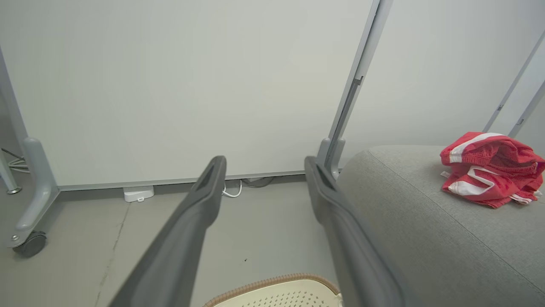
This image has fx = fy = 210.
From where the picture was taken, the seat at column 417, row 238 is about 41.5 cm away.
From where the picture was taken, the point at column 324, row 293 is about 42.1 cm away.
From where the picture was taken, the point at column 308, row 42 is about 65.0 cm away.
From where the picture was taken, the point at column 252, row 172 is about 83.9 cm away.
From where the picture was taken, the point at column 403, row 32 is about 72.7 cm away.
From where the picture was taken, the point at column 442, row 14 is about 73.2 cm away.
